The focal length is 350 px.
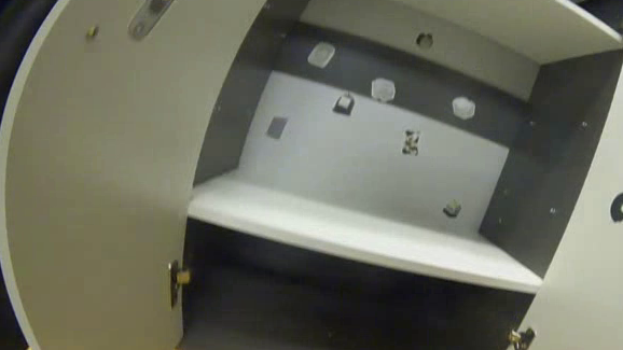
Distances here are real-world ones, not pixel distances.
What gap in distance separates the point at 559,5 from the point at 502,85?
0.771ft

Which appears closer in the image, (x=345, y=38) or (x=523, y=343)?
(x=523, y=343)

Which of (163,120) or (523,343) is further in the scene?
(523,343)

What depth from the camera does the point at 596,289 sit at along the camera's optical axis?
0.253 m

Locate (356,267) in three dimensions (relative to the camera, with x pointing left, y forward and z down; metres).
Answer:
(-0.077, 0.605, 0.191)

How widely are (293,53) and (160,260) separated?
45.8 centimetres

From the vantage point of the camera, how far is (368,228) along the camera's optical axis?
435 millimetres

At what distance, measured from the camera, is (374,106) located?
1.943 feet

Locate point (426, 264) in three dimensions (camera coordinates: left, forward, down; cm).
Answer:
(-12.0, 34.1, 10.9)

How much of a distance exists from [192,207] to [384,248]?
21.7 cm

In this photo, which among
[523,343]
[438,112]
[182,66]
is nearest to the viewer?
[182,66]

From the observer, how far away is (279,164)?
2.042 feet

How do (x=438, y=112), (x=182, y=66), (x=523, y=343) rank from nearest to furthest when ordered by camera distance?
(x=182, y=66)
(x=523, y=343)
(x=438, y=112)

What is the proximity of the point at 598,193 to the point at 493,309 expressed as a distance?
0.858 feet

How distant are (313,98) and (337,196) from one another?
202 mm

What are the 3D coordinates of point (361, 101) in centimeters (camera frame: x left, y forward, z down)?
(-8.1, 59.4, -14.6)

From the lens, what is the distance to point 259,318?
18.24 inches

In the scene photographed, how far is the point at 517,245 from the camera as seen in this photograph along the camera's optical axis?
1.437ft

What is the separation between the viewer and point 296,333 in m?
0.443

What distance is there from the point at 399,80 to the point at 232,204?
380mm

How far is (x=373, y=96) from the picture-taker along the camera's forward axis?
1.941 feet

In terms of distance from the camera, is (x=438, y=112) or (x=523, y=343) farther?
(x=438, y=112)

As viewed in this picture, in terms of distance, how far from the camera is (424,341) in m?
0.453
